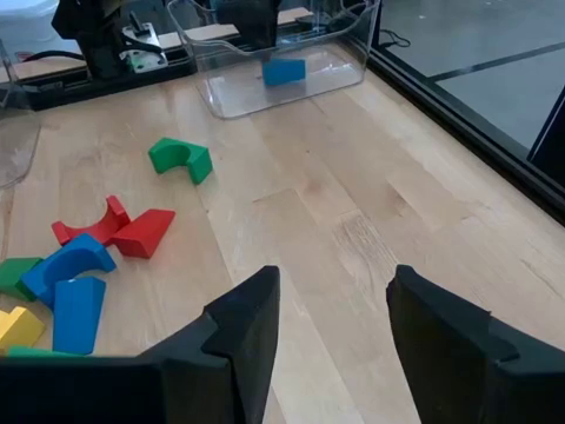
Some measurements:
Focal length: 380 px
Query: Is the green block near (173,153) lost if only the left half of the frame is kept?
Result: no
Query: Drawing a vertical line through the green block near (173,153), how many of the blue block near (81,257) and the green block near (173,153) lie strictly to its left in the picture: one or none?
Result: one
